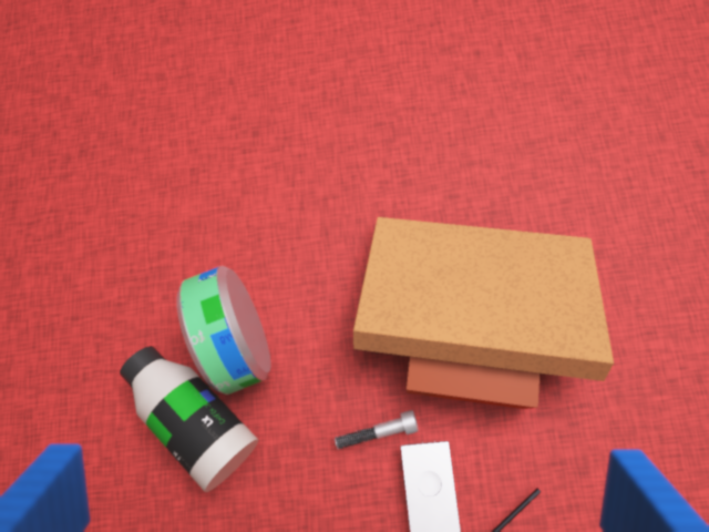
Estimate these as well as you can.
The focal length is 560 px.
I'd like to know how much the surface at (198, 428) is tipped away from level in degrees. 15
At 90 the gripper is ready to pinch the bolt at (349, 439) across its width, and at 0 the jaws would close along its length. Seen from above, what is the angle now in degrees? 16
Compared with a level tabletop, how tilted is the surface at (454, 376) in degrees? 0
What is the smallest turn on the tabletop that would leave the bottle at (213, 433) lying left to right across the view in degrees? 44
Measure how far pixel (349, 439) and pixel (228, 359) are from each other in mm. 106
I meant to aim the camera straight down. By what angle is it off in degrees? 16
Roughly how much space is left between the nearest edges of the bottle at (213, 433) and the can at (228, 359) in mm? 8
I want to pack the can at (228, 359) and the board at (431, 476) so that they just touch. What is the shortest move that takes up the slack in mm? 104
